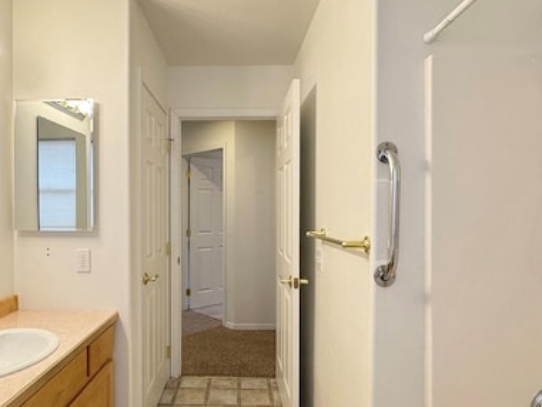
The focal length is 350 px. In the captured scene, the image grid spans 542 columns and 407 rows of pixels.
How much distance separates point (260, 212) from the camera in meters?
3.94

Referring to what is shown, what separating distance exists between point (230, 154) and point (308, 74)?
1824 millimetres

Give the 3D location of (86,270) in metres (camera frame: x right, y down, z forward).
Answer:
(-0.94, 0.34, 1.67)

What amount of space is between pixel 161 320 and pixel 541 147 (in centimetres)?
226

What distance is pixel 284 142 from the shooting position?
92.3 inches

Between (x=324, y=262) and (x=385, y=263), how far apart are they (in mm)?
687

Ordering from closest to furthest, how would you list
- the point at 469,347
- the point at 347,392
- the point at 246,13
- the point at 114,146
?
the point at 469,347, the point at 347,392, the point at 114,146, the point at 246,13

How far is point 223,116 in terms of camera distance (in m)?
2.74

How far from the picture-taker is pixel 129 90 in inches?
67.3

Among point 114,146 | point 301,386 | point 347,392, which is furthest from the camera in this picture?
point 301,386

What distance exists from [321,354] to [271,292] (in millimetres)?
2124

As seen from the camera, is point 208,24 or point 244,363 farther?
point 244,363

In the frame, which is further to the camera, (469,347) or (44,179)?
(44,179)

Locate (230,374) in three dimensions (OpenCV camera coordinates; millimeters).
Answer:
(-357, 1400, 2819)

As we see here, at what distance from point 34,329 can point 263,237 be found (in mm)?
2734

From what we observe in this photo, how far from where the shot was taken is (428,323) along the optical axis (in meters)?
1.20

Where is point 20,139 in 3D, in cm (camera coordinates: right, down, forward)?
(-127, -32, 165)

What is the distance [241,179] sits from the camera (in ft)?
12.9

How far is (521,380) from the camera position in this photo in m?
1.20

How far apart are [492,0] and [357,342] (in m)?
1.23

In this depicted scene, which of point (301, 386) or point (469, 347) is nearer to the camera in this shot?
point (469, 347)

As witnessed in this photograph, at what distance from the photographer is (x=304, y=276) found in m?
2.43

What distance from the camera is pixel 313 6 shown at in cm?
202
